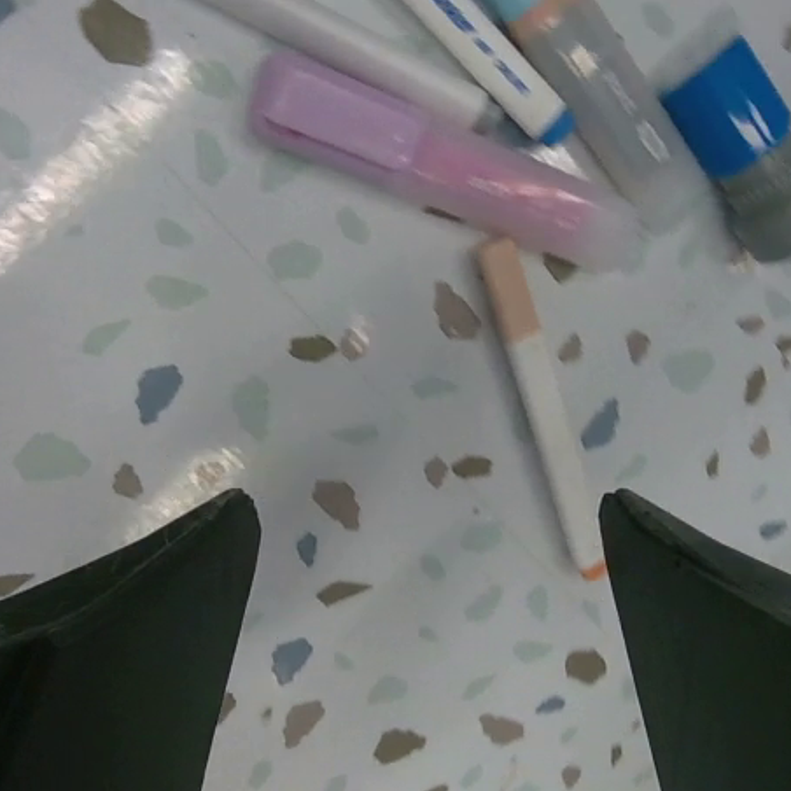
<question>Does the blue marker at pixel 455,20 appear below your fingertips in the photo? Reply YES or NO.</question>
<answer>NO</answer>
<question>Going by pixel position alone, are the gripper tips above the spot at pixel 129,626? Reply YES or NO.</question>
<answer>YES</answer>
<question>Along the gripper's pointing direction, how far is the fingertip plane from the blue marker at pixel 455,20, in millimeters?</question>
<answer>122 mm</answer>
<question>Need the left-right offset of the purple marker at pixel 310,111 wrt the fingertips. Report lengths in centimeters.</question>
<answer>left by 3.1 cm</answer>
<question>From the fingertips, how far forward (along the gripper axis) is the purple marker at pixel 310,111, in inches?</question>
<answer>3.8 in</answer>
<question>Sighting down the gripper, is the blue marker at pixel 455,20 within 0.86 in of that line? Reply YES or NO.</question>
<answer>NO</answer>
